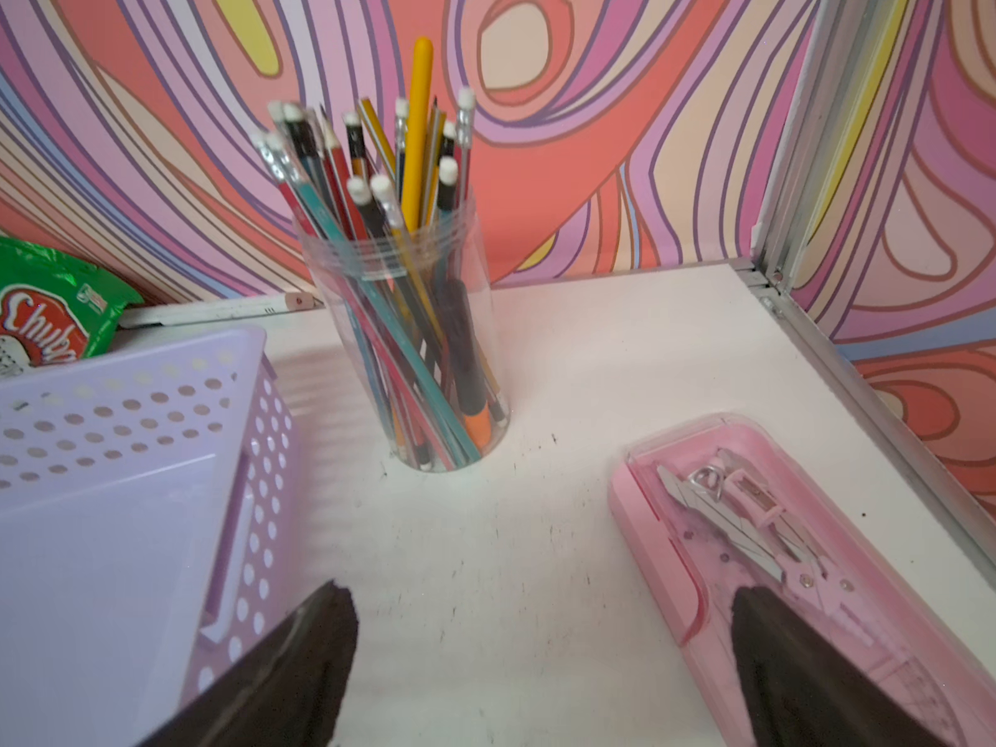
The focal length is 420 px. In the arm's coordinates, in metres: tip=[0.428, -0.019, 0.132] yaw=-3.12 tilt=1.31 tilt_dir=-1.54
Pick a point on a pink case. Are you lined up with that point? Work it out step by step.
Pink case: pixel (888, 634)
Going straight down, the gripper lands at: (561, 736)
Error right in the image: about 0.148 m
Error up in the image: about 0.033 m
Image right, in the arm's axes = (cos(yaw), sin(yaw)) = (cos(-3.12), sin(-3.12)) = (-1.000, -0.022)
Image up, in the arm's axes = (-sin(yaw), cos(yaw)) = (0.022, -1.000)
Move = error right * image right + error up * image up = 0.148 * (-1.000, -0.022) + 0.033 * (0.022, -1.000) = (-0.147, -0.036) m
New position = tip + move = (0.428, -0.019) + (-0.147, -0.036) = (0.281, -0.055) m
Distance to move = sqrt((-0.147)^2 + (-0.036)^2) = 0.151 m
Lined up (within 0.02 m)? 0.151 >= 0.02, so no
